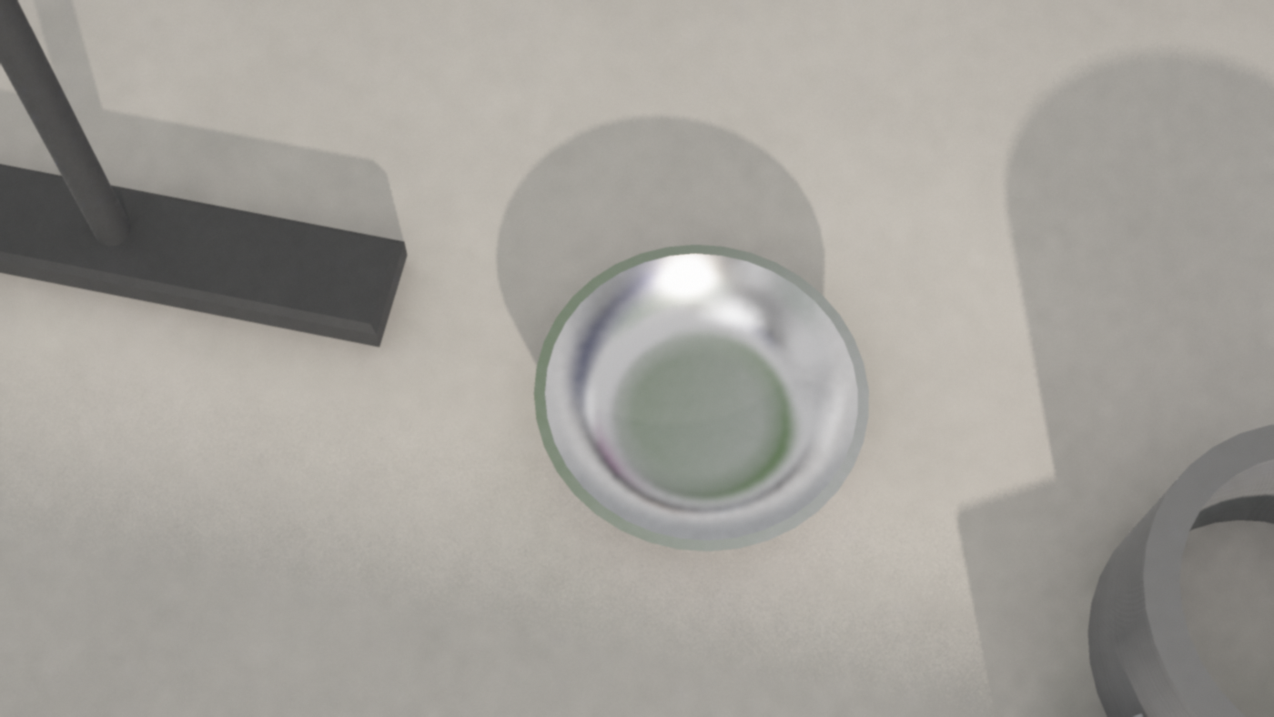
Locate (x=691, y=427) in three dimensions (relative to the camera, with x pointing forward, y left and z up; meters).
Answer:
(0.451, -0.015, -0.019)

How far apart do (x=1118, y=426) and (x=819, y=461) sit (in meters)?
0.087

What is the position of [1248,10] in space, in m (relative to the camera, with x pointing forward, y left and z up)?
(0.521, -0.193, 0.110)

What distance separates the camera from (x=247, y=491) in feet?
1.457

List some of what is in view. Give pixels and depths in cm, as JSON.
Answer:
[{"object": "bowl", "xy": [702, 398], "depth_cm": 45.5}]

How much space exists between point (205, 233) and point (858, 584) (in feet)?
0.672

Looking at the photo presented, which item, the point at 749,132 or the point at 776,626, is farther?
the point at 749,132

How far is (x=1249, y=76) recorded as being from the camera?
51.1cm

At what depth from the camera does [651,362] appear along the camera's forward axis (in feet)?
1.507

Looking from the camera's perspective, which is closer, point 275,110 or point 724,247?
point 724,247

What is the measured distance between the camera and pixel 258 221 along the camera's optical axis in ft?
1.529

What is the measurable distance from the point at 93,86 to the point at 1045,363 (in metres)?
0.293

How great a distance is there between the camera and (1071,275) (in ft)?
1.572

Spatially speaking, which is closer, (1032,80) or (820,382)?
(820,382)

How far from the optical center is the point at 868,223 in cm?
48.5

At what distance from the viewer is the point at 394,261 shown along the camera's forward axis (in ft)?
1.519

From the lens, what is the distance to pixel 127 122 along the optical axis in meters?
0.493

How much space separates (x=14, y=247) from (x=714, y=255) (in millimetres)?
195
